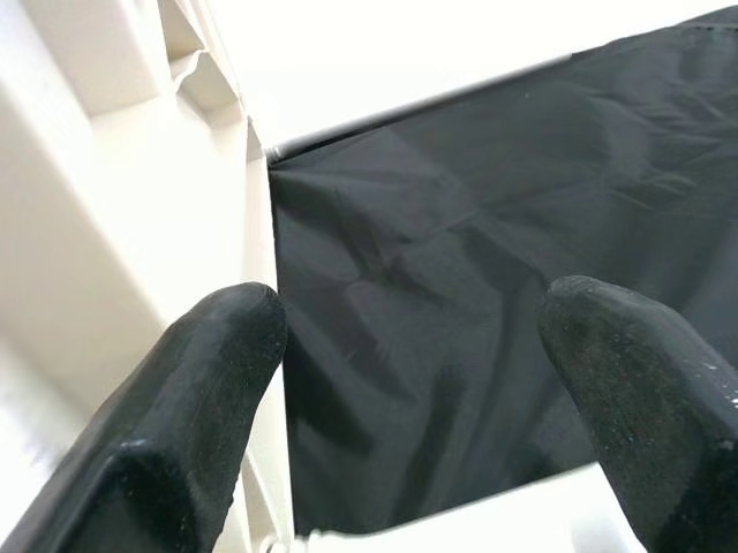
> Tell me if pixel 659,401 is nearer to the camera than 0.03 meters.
Nope.
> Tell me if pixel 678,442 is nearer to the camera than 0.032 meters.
Nope.
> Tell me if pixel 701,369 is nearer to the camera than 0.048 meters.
Nope.
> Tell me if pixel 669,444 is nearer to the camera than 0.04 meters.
Nope.
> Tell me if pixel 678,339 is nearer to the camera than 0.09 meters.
Yep.
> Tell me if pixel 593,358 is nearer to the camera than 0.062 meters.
Nope.
